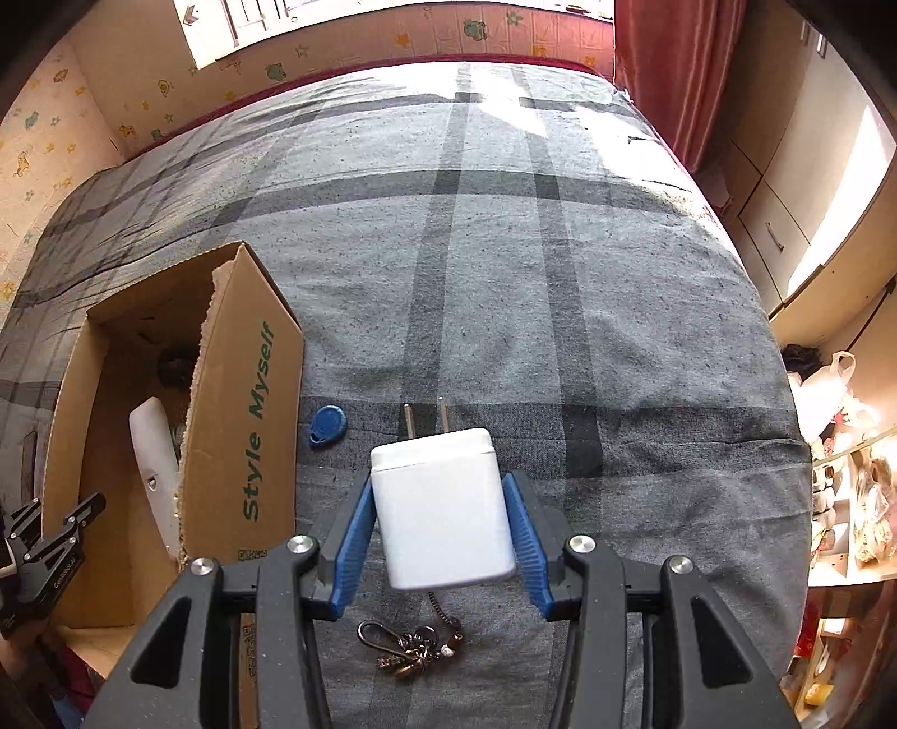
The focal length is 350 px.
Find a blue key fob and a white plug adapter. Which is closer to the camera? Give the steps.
Blue key fob: pixel (328, 424), depth ≈ 23.9 cm
White plug adapter: pixel (442, 504), depth ≈ 9.7 cm
Comparison: 9.7 < 23.9
Answer: white plug adapter
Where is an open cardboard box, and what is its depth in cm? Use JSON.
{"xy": [246, 404], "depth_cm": 17.8}
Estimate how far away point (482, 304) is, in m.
0.27
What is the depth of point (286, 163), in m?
0.41
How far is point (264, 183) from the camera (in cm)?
39.6
